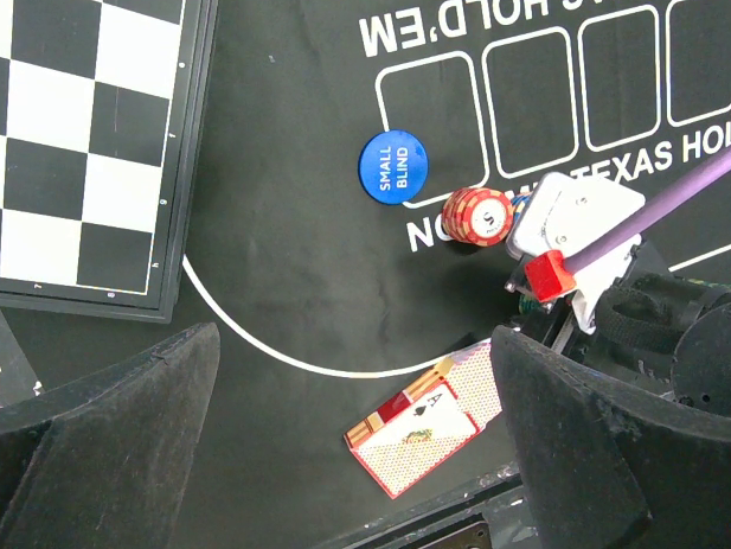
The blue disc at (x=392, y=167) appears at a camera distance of 0.317m.
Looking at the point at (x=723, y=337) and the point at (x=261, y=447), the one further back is the point at (x=261, y=447).
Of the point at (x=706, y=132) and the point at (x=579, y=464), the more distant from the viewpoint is the point at (x=706, y=132).
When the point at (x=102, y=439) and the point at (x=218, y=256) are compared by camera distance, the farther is the point at (x=218, y=256).
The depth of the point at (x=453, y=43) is 0.310m.
